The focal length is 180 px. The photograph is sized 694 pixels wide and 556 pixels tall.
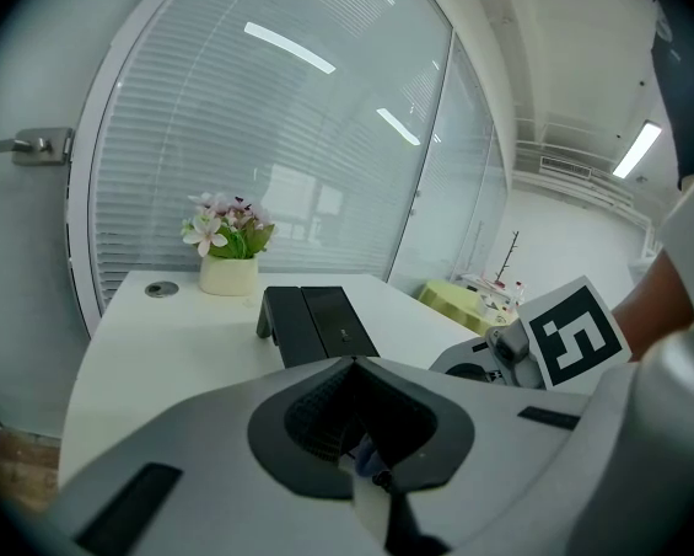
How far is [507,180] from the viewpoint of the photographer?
2.131m

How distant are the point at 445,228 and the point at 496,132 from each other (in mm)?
1421

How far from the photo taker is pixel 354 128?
1.626ft

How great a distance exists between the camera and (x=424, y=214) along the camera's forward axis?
2.999 ft

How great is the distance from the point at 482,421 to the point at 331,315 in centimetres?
20.4

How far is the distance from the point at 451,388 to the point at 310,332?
0.162 metres

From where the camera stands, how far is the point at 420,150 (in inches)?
28.26

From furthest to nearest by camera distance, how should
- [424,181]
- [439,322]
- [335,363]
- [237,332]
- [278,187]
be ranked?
[424,181] > [439,322] > [278,187] > [237,332] > [335,363]

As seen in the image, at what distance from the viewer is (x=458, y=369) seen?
0.155 m

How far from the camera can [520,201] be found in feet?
7.765

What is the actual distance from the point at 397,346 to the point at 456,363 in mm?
201

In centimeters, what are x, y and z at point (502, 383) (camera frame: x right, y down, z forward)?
(13.2, 9.2, 12.0)

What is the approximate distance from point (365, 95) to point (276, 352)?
0.757m

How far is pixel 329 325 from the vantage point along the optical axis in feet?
0.735

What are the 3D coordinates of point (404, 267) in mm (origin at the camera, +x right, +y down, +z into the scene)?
(312, -55, 976)

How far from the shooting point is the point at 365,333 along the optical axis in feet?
0.797

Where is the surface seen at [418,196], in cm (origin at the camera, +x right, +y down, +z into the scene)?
(34.6, -39.6, 81.9)

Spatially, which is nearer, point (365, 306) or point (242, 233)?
point (242, 233)

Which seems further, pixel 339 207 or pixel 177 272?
pixel 339 207

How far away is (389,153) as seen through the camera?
623 mm

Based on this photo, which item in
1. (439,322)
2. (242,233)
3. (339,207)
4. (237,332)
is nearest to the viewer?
(237,332)

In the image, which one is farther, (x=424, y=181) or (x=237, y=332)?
(x=424, y=181)

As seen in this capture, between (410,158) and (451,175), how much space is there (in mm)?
471
